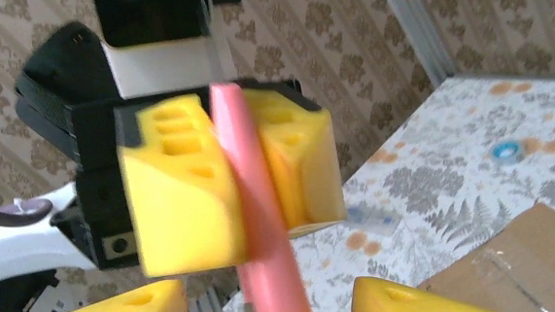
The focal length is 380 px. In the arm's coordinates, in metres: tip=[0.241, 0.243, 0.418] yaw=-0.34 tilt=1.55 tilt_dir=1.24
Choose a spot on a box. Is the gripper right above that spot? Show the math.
Box: pixel (518, 277)
Where the gripper would land: (270, 296)
Gap right in the picture ≈ 0.075 m
Gap up in the picture ≈ 0.150 m
Picture right, in the arm's axes = (cos(yaw), sin(yaw)) = (cos(-0.34), sin(-0.34)) = (0.943, -0.333)
Picture up, in the arm's axes = (-sin(yaw), cos(yaw)) = (0.333, 0.943)
Move = gap right × picture right + gap up × picture up = 0.075 × (0.943, -0.333) + 0.150 × (0.333, 0.943) = (0.121, 0.116) m
Goal = tip + move = (0.241, 0.243) + (0.121, 0.116) = (0.362, 0.359) m
Length of the move = √(0.121² + 0.116²) = 0.168 m
Lined up (within 0.02 m)? 0.168 ≥ 0.02, so no
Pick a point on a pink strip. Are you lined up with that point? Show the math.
Pink strip: pixel (272, 280)
Where the gripper would land: (270, 296)
Gap right in the picture ≈ 0.009 m
Gap up in the picture ≈ -0.010 m (measured in the arm's xy plane; from this camera angle, the point appears above the landing spot)
Picture right, in the arm's axes = (cos(yaw), sin(yaw)) = (cos(-0.34), sin(-0.34)) = (0.943, -0.333)
Picture up, in the arm's axes = (-sin(yaw), cos(yaw)) = (0.333, 0.943)
Move = gap right × picture right + gap up × picture up = 0.009 × (0.943, -0.333) + (-0.010) × (0.333, 0.943) = (0.005, -0.012) m
Goal = tip + move = (0.241, 0.243) + (0.005, -0.012) = (0.246, 0.231) m
Length of the move = √(0.005² + (-0.012)²) = 0.013 m
Lined up (within 0.02 m)? 0.013 < 0.02, so yes
